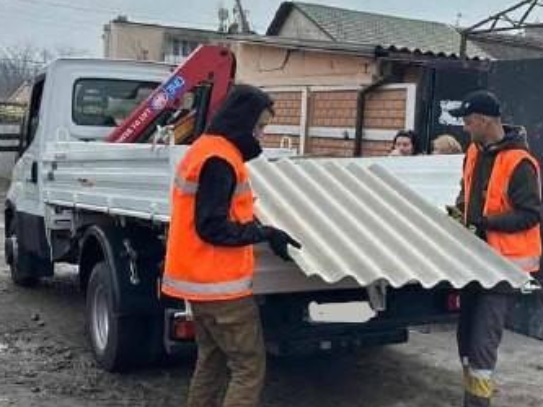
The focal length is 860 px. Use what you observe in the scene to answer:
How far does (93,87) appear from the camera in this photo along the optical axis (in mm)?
7928

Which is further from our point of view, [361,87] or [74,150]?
[361,87]

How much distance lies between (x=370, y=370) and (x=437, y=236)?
168 cm

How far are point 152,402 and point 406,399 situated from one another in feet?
5.13

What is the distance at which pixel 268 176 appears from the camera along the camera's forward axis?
5.02m

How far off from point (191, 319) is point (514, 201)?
1813 millimetres

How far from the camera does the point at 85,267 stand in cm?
647

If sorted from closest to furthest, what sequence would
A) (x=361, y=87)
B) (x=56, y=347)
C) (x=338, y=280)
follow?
(x=338, y=280) < (x=56, y=347) < (x=361, y=87)

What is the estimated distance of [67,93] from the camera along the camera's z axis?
7850 mm

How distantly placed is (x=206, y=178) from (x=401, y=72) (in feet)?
21.8

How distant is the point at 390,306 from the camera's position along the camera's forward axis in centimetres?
461

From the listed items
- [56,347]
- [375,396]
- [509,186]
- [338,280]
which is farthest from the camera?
[56,347]

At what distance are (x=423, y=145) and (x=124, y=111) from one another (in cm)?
308

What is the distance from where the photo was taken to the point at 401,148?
311 inches

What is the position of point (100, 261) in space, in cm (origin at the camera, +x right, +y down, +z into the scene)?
(-118, 41, 616)

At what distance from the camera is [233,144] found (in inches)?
151

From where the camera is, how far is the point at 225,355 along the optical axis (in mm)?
3988

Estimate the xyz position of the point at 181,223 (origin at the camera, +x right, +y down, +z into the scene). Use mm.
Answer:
(-389, 91, 3864)

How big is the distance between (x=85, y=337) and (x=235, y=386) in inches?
130

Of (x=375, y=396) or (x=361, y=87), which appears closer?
(x=375, y=396)

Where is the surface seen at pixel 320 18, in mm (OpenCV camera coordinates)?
(1500, -5562, 26098)

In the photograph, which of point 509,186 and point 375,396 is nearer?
point 509,186

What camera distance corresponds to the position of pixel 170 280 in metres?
3.88
